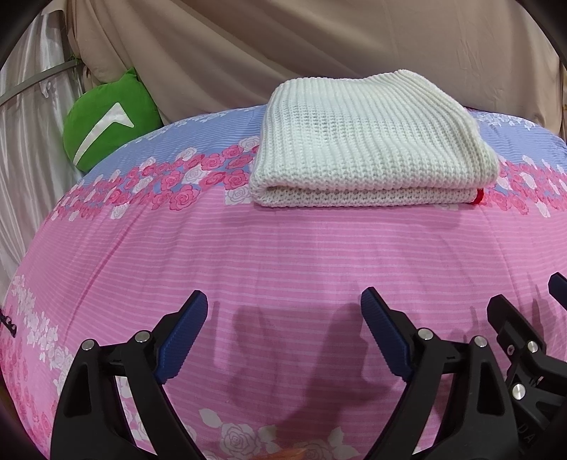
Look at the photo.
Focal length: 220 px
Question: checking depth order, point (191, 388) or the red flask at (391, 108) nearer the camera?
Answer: Red flask not visible.

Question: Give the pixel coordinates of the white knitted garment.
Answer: (369, 142)

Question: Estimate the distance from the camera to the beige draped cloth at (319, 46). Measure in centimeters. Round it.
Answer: 31

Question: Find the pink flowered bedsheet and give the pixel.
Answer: (284, 255)

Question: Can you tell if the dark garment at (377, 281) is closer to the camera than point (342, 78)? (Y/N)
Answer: Dark garment not visible.

